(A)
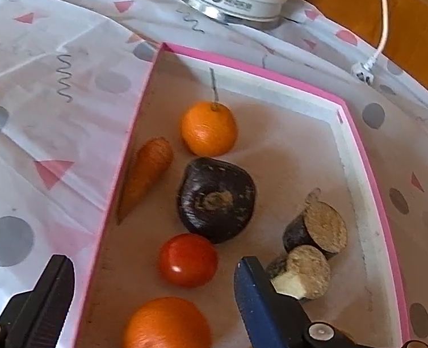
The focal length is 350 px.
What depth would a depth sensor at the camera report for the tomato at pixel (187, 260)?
It's 171 mm away.

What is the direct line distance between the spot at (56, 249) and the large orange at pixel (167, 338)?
About 82 mm, straight-line.

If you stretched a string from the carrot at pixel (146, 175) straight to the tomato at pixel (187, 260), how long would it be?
Looks like 63 mm.

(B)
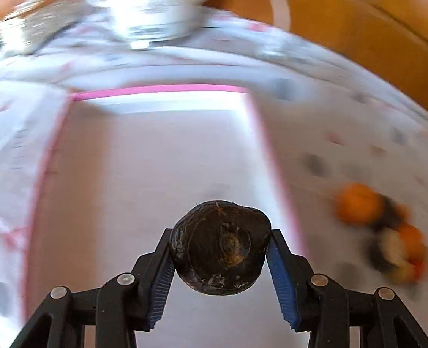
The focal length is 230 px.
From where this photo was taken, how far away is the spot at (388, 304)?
52 mm or so.

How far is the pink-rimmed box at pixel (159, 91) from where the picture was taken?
The camera is 229 mm from the pink-rimmed box at pixel (159, 91).

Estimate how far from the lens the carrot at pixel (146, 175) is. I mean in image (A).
It's about 207 mm away.

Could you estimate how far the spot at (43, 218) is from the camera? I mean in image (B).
146 mm from the camera.

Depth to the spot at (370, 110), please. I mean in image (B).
Looks like 296 mm.

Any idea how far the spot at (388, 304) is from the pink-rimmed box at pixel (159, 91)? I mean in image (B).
They're about 248 mm apart.

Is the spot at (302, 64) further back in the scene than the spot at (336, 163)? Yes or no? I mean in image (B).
Yes

